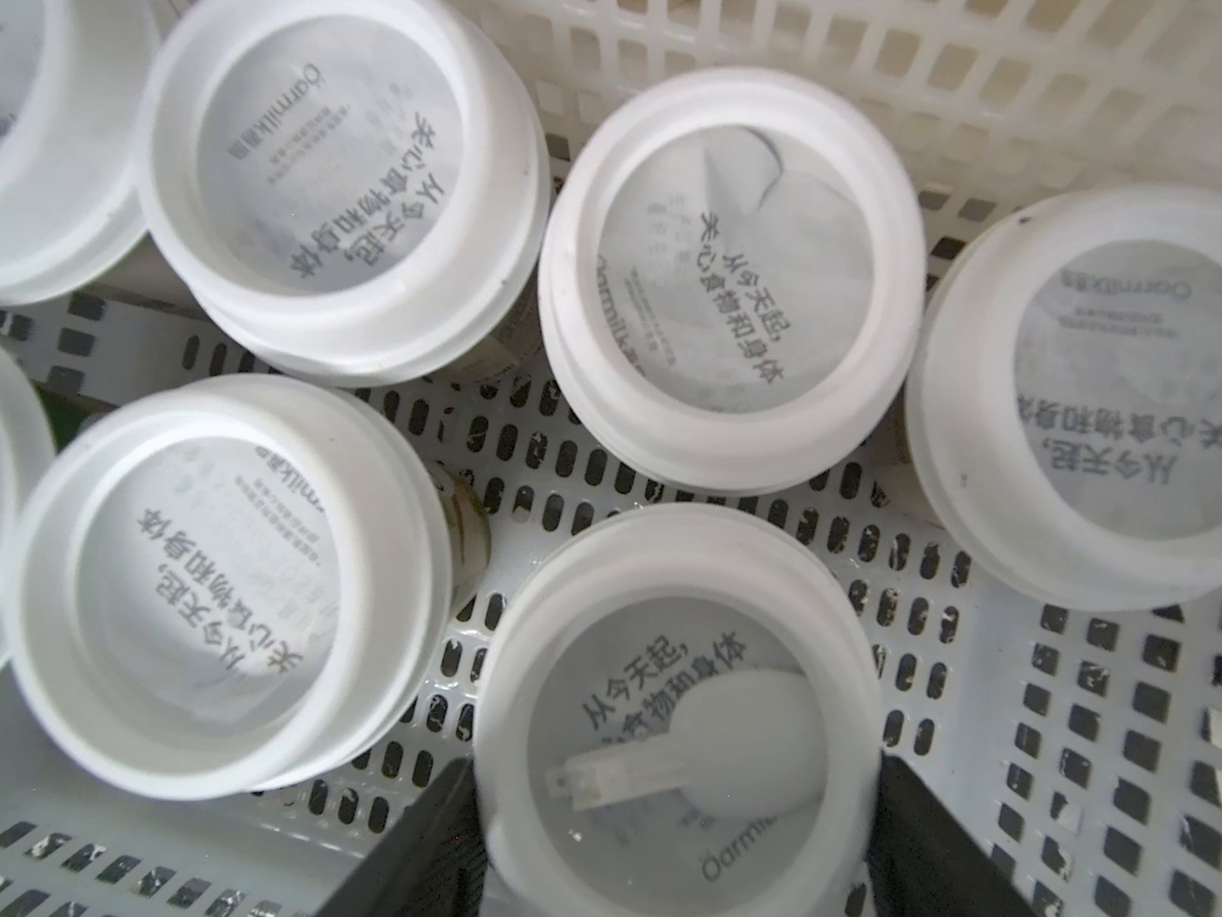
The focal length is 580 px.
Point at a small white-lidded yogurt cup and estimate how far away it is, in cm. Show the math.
Location: (344, 155)
Edge pixels: (139, 170), (547, 170)
Apparent span = 547 - 139 = 408 px
Physical span ≈ 7.3 cm
Depth = focal length × physical span / apparent span = 580 × 7.3 / 408 = 10.4 cm
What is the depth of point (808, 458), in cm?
10.3
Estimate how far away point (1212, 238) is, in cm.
9.9
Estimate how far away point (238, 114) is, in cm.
10.8
